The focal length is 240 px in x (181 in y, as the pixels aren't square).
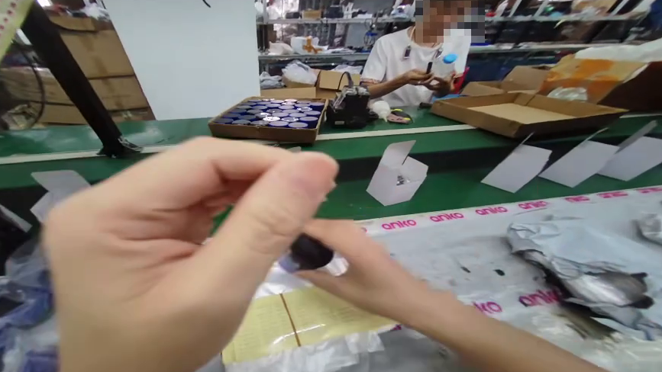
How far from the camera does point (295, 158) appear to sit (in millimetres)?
66

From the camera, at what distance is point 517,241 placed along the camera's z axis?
17.11 inches

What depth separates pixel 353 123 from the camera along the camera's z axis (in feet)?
2.76

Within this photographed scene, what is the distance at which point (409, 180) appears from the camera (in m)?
0.51

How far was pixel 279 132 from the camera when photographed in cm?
65.8

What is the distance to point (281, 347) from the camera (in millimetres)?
255

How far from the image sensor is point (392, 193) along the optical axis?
0.49 meters

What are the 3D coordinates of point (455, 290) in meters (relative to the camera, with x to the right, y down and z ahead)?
(0.161, 0.188, 0.372)

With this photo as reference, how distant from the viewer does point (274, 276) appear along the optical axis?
322 mm

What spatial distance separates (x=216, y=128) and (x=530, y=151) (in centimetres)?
74.2

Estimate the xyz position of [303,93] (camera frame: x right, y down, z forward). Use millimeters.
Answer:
(-217, -941, 1839)

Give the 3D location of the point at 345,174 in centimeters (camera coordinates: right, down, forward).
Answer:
(4.1, -5.3, 84.2)

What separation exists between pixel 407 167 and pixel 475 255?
219mm

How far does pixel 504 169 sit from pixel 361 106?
0.44 meters

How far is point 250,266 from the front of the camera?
0.193 ft
